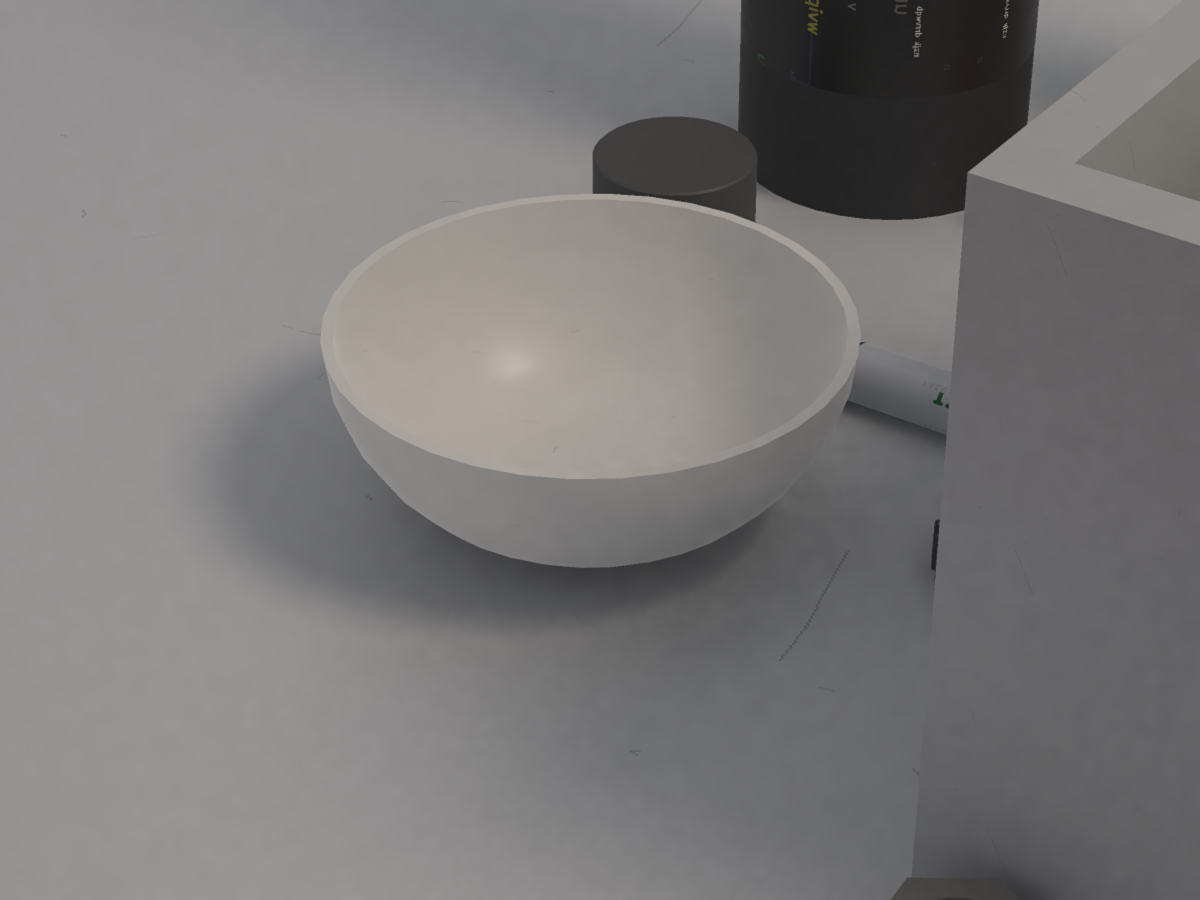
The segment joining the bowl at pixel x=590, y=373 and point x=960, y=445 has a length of 22 cm.
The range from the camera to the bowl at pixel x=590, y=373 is 73 cm.
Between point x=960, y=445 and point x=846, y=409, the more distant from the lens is point x=846, y=409.
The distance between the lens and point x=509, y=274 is 73 cm.
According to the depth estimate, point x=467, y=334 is 72 cm from the camera.
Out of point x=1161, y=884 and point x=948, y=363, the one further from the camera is point x=948, y=363.
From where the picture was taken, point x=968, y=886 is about 56 cm away.
